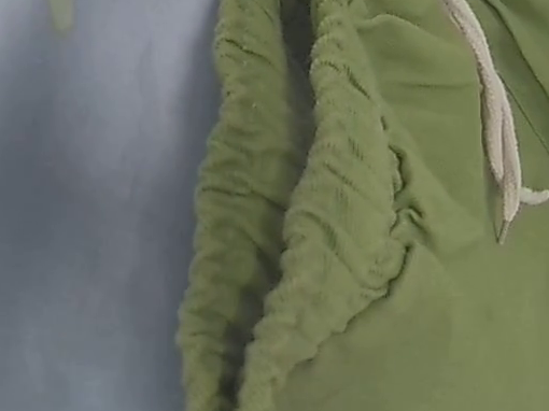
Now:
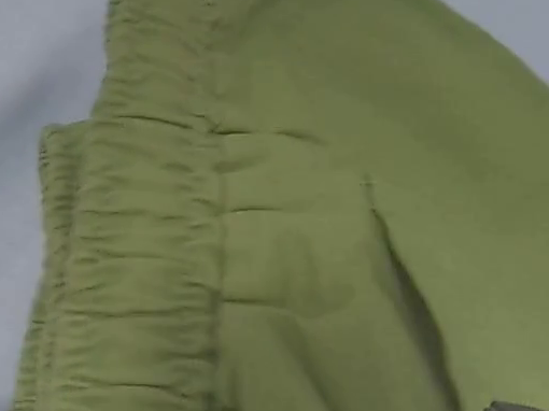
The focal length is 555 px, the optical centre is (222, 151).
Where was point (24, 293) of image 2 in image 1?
out of view
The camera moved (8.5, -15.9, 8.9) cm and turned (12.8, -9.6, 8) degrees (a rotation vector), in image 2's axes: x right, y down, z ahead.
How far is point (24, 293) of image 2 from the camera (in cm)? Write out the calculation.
Same point in image 1: out of view, so can't triangulate
Estimated depth ≈ 12.6 cm
